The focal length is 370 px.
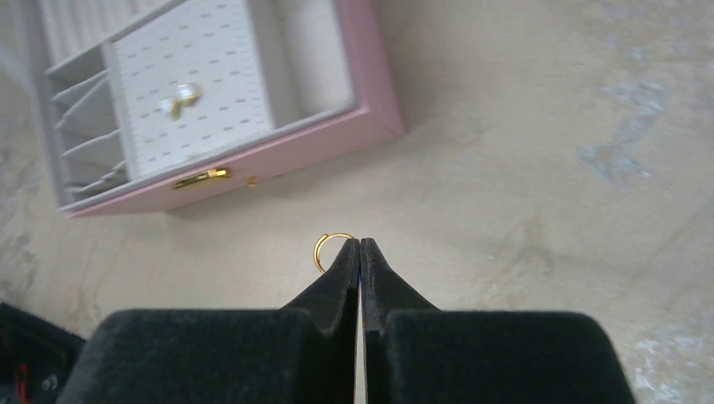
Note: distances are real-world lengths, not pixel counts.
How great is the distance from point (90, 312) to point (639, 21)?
0.502m

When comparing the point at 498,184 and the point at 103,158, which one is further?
the point at 103,158

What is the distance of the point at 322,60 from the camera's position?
217 mm

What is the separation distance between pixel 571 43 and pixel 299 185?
19.8 cm

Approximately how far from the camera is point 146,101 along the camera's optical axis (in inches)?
8.88

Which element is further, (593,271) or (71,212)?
(71,212)

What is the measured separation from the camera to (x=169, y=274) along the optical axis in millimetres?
324

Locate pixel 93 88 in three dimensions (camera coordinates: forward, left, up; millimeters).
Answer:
(238, 178, 79)

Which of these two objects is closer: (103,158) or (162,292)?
(103,158)

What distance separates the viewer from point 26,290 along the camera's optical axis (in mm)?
397

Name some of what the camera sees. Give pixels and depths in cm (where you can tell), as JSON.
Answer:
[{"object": "gold ring", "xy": [330, 249]}, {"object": "clasp", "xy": [202, 177], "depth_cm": 21.0}]

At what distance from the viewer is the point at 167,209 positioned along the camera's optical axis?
307 mm

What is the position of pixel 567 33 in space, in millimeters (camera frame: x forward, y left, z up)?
(211, -119, 102)

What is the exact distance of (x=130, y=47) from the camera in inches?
9.02

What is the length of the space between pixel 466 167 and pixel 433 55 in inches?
2.99

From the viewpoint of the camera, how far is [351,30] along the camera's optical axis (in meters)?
0.178

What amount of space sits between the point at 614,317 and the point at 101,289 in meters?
0.430

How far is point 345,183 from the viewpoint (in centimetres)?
26.2
